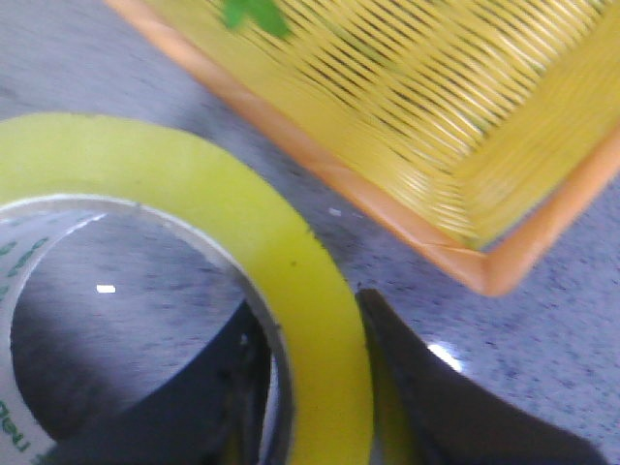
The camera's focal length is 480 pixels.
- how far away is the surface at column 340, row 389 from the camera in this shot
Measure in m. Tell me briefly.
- It's roughly 0.093m from the lens.
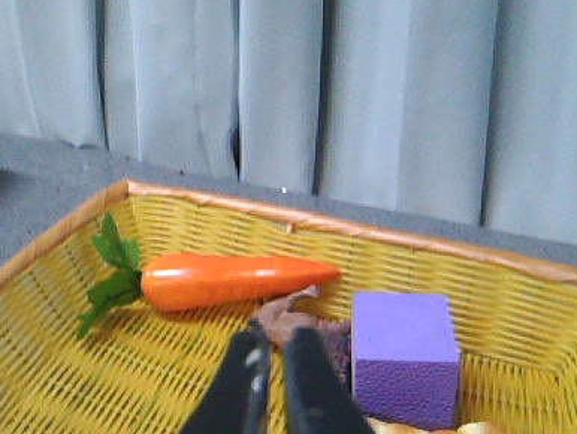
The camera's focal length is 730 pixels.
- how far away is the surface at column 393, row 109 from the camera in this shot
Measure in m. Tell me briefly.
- It's roughly 0.659m from the lens.
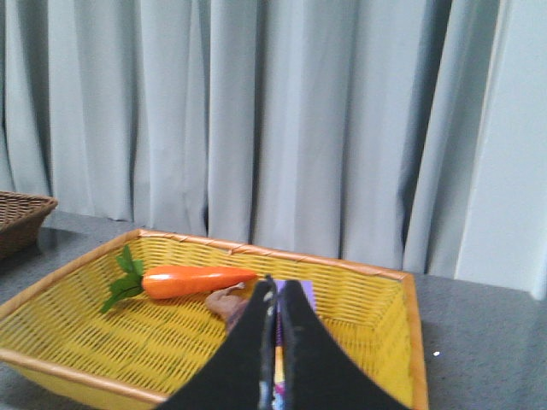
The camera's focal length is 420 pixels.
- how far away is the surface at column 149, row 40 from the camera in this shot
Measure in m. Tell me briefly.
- It's roughly 0.670m from the lens.
